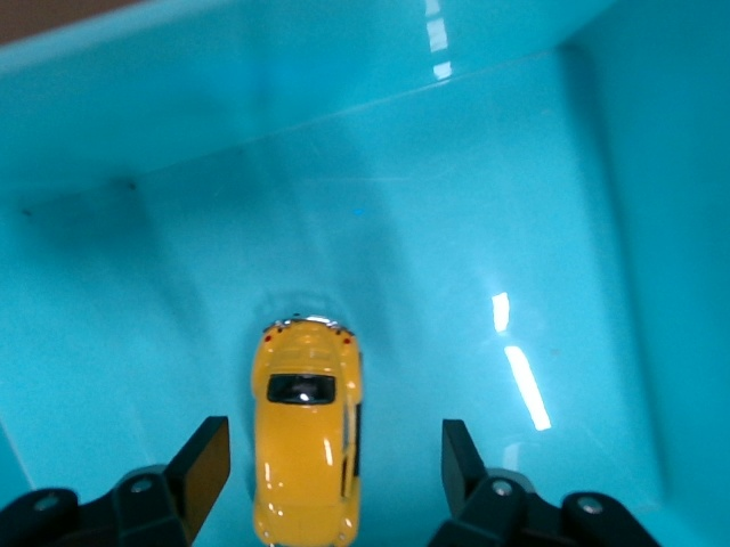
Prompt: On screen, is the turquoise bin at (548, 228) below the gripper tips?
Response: no

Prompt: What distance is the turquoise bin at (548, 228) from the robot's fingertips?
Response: ~12cm

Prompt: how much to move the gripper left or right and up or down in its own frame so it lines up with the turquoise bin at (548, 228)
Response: right: 9cm / up: 8cm

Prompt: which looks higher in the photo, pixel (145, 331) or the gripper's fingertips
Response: pixel (145, 331)

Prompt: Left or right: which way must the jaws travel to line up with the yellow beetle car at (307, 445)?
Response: left

